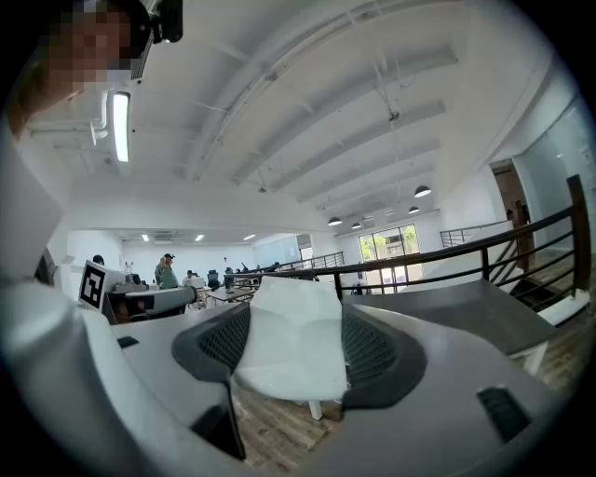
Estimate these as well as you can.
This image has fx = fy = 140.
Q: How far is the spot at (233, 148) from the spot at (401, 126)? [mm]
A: roughly 4091 mm
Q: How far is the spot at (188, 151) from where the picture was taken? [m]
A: 2.30 m.
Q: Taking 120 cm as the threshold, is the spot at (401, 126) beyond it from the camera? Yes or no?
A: yes
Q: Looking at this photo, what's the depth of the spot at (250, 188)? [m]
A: Close to 4.49 m.
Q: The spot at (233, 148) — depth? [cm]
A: The camera is 279 cm from the spot at (233, 148).
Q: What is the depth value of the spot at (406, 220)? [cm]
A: 610 cm, roughly.
